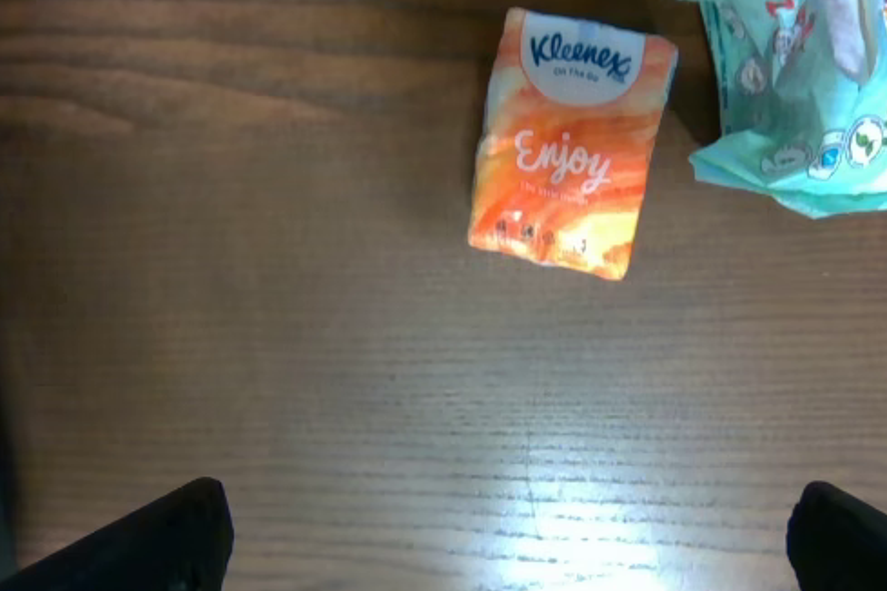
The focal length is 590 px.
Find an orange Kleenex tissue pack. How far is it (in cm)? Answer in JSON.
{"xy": [579, 86], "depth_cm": 17.2}
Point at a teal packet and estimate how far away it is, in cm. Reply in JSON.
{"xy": [813, 151], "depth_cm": 15.9}
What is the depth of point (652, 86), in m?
0.17
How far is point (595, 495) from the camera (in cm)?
22.6
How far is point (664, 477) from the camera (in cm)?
22.4
